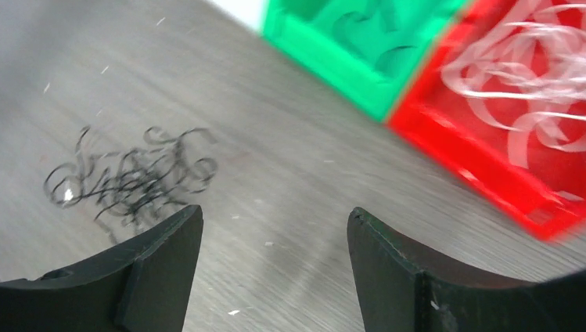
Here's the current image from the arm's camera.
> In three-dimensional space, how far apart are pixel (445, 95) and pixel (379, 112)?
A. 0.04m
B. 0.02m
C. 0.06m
C
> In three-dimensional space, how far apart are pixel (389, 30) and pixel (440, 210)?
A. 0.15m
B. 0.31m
A
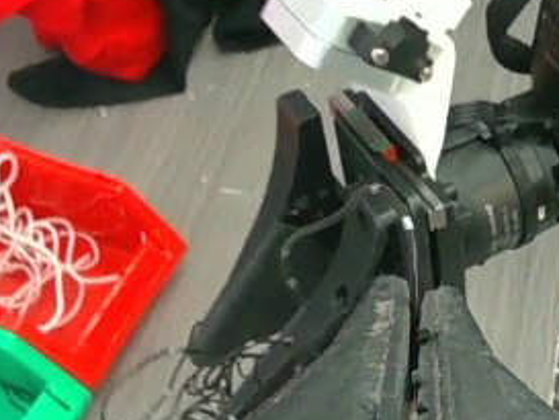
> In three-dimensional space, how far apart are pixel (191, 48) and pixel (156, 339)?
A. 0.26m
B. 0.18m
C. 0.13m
A
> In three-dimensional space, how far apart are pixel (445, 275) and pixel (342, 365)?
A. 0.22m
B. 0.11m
A
